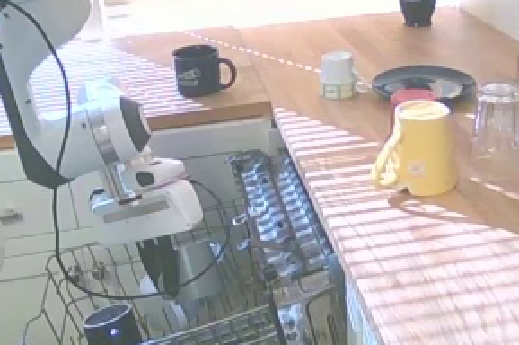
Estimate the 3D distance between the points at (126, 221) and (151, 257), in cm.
6.8
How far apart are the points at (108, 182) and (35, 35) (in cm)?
30.6
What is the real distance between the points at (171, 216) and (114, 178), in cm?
10.3
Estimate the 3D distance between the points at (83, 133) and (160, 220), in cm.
18.8
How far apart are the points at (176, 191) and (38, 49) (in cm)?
30.7
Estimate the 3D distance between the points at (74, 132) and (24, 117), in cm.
7.2
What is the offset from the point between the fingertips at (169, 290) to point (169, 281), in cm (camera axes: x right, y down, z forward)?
0.2, -1.7, -1.4
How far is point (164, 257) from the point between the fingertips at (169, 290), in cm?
5.8
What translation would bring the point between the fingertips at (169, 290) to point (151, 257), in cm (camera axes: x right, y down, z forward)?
-2.6, -5.3, -1.0
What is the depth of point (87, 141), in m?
0.956
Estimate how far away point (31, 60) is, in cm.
84.6
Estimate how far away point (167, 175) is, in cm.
104.7
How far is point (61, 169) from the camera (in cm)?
95.7
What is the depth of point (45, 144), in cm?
94.1
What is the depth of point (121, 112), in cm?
96.9
